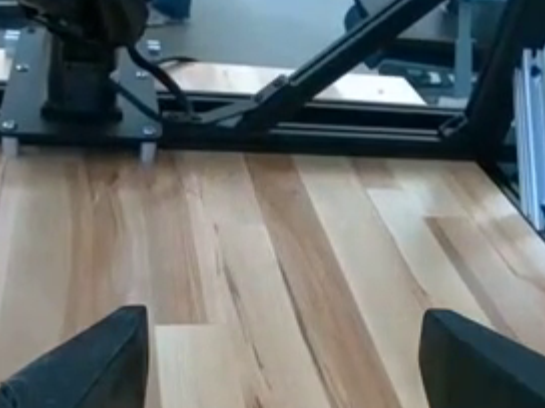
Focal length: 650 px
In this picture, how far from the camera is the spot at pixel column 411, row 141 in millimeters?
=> Approx. 596 mm
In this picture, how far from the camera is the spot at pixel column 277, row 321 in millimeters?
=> Approx. 396 mm
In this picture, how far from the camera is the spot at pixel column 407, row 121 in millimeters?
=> Approx. 629 mm
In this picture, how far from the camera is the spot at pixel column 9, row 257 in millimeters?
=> Approx. 400 mm
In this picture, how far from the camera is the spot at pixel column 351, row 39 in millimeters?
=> Approx. 532 mm
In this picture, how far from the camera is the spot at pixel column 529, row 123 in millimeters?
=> Approx. 558 mm
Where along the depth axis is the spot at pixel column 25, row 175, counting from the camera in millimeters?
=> Approx. 477 mm
